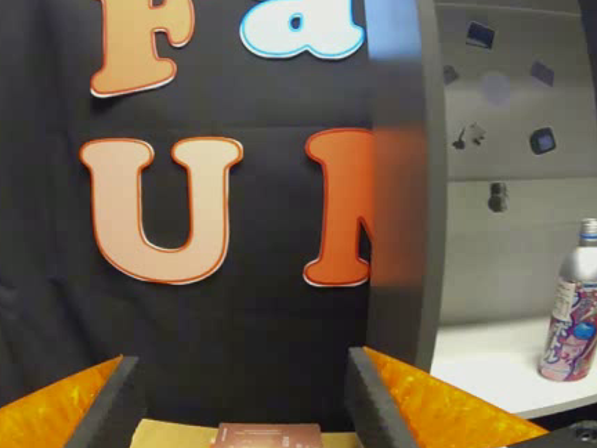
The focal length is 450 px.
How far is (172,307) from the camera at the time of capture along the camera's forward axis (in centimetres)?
78.6

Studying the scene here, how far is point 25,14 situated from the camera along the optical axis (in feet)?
2.30

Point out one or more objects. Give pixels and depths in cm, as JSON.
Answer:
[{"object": "silver bottle", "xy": [578, 304], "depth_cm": 40.4}, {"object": "grey cabinet", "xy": [506, 112], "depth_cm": 60.7}]

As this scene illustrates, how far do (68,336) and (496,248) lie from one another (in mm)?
841

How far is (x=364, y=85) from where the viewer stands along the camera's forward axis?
71.9cm

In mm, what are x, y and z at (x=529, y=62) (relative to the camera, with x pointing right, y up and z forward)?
(380, 270, 593)

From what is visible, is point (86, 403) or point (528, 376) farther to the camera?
point (528, 376)

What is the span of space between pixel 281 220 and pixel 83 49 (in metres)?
0.54

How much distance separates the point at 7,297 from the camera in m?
0.75

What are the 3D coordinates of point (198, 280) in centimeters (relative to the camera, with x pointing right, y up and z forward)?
(-17.7, -11.8, 77.9)

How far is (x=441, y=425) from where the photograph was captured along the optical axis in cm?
10.7

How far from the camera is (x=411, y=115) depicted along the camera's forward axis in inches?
14.59

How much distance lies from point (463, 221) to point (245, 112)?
41.5 cm

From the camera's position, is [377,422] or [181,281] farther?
[181,281]

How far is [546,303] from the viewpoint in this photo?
2.102 ft

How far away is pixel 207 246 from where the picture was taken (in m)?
0.76

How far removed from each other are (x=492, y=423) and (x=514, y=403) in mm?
376

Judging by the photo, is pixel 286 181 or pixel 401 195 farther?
pixel 286 181
